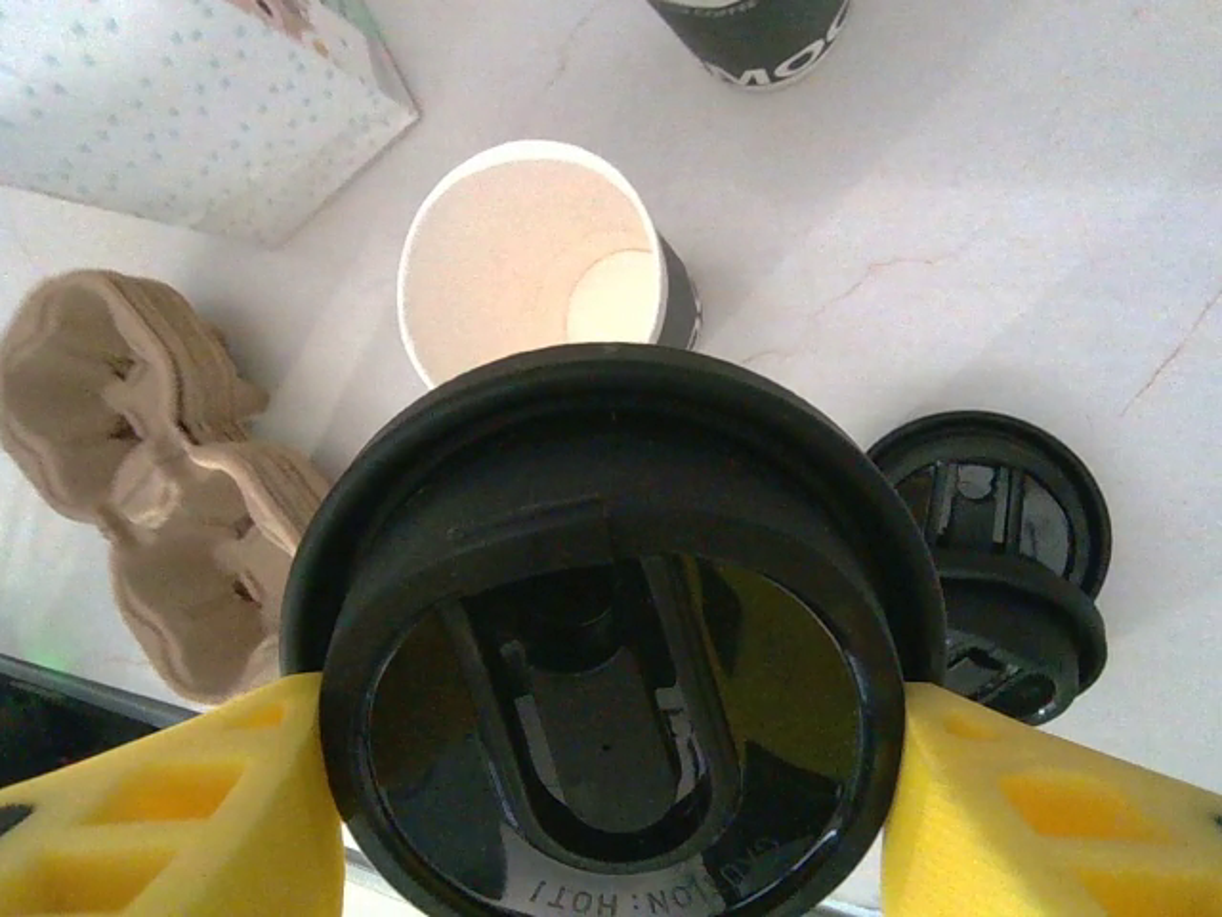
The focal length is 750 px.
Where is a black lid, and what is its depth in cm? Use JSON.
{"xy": [1007, 507], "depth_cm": 24.2}
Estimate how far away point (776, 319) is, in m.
0.31
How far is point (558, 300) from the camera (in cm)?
32.6
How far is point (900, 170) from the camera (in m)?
0.29
